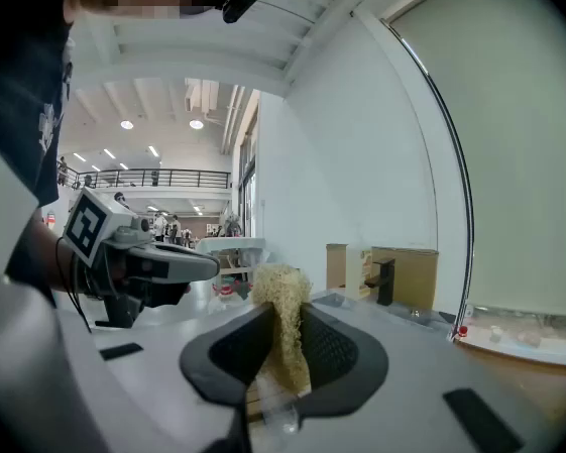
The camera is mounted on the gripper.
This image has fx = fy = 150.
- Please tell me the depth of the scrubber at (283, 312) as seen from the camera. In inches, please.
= 3.7
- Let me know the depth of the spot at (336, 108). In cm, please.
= 84.0
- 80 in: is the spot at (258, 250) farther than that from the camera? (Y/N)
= N
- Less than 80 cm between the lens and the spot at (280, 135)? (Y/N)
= N
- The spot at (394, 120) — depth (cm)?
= 51.2
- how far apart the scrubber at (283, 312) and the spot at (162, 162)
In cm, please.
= 615.3
